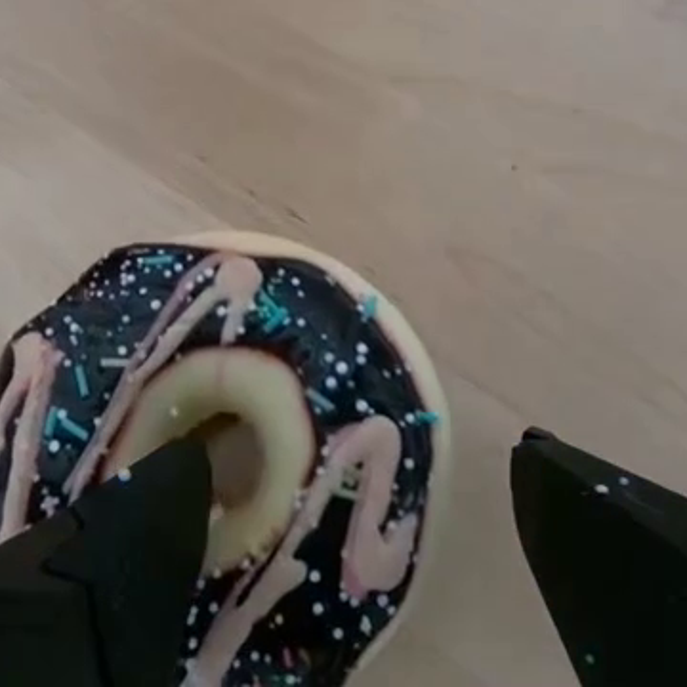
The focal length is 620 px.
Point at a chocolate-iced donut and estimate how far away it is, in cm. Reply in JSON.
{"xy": [218, 331], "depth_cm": 9.9}
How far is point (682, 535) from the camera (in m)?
0.07
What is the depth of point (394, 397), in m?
0.10
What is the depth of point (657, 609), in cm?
6.8
